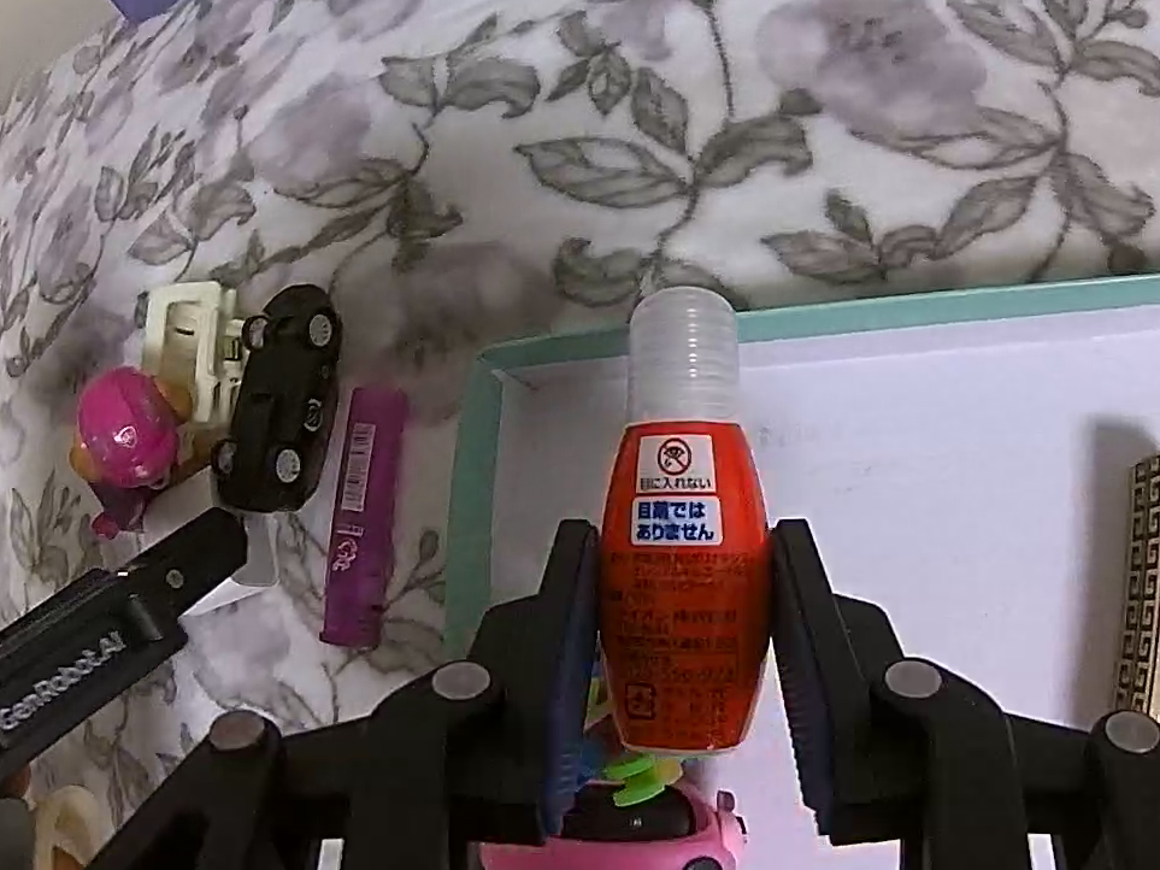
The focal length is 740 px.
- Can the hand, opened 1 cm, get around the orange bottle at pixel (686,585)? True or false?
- False.
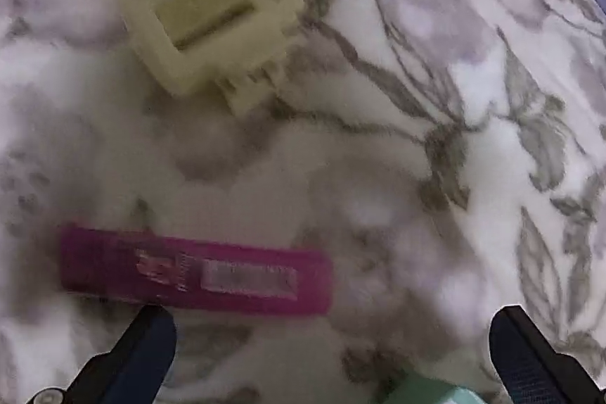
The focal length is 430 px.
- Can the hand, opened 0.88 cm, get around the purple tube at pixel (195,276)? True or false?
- False.
